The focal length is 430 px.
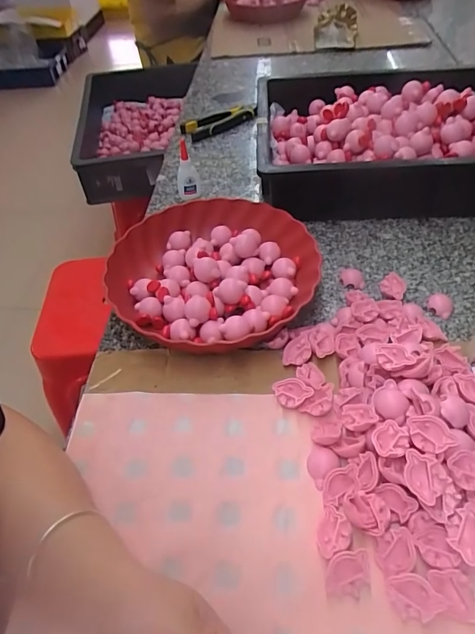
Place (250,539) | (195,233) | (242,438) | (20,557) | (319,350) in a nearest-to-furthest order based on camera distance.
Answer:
1. (20,557)
2. (250,539)
3. (242,438)
4. (319,350)
5. (195,233)

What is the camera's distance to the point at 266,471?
0.367 metres

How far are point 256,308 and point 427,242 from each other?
262mm

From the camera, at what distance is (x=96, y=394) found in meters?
0.424

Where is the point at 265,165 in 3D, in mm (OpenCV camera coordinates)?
(34, -185, 523)

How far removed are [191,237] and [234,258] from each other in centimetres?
7.7

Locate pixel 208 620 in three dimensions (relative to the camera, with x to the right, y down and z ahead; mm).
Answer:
(-17, 175, 248)

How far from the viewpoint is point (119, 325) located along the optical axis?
49.0 cm

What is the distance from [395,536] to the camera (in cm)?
31.4

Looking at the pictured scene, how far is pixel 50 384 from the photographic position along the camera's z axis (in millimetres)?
813

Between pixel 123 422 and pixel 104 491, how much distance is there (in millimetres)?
64

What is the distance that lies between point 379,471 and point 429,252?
318mm

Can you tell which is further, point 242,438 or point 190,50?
point 190,50

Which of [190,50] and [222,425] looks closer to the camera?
[222,425]

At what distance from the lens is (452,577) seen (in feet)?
0.965

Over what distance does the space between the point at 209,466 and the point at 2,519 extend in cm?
15.9

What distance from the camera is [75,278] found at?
2.961 ft

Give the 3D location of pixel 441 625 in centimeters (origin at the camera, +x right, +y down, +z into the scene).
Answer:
(13.7, 20.7, 28.7)

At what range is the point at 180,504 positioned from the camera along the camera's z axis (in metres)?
0.352

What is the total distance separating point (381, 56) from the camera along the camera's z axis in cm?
100.5

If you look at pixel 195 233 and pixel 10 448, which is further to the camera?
pixel 195 233

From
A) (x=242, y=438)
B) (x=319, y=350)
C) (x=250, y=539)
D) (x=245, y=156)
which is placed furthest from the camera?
(x=245, y=156)

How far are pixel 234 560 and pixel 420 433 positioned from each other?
6.82 inches
